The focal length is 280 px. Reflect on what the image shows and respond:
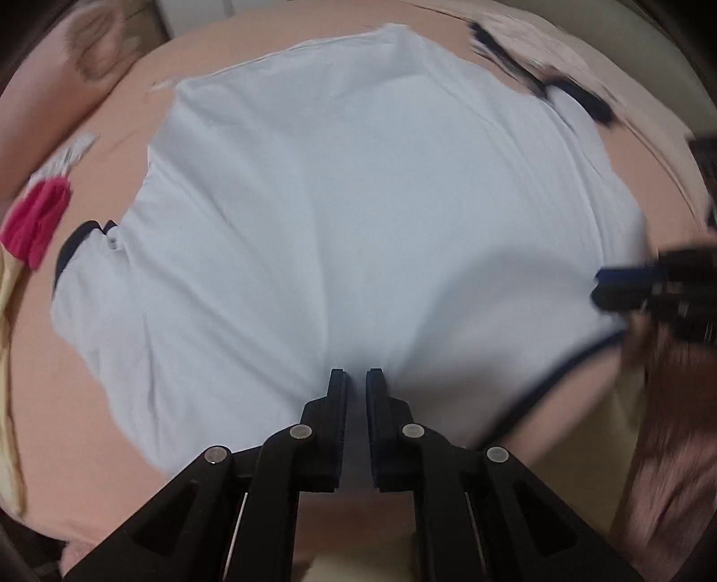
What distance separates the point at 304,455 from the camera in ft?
0.236

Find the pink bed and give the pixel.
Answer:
(89, 403)

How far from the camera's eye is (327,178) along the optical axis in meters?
0.146

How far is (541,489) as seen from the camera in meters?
0.049

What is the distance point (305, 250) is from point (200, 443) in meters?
0.123

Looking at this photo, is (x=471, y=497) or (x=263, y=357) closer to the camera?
(x=471, y=497)

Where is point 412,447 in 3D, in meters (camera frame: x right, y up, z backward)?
(0.016, -0.041, -0.070)

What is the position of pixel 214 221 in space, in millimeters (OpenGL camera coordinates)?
(-83, 48, -141)

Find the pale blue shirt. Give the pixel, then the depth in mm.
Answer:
[358,215], 143 mm

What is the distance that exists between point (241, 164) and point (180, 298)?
0.092m

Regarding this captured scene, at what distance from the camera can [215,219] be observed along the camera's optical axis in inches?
5.54

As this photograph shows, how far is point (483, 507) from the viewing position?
0.056 meters

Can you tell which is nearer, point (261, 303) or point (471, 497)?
point (471, 497)

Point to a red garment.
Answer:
(36, 224)

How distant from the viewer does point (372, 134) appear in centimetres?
14.7

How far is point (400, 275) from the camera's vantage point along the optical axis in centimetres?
13.6

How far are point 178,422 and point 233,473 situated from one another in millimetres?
98

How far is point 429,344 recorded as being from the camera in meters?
0.127
